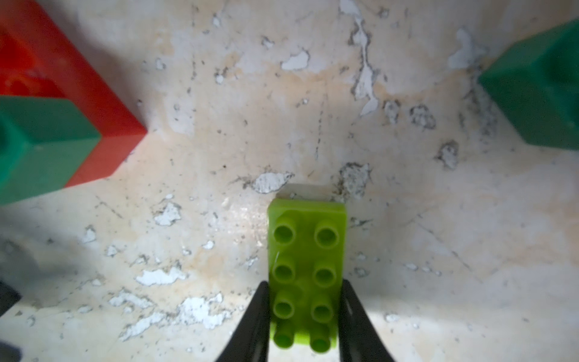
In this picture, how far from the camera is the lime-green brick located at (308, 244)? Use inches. 3.1 inches
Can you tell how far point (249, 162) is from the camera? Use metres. 0.087 metres
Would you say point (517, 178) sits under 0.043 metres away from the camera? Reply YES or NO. NO
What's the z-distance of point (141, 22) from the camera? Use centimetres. 7.8 centimetres
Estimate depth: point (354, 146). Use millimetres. 81 millimetres
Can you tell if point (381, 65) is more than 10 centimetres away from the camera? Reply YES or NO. NO
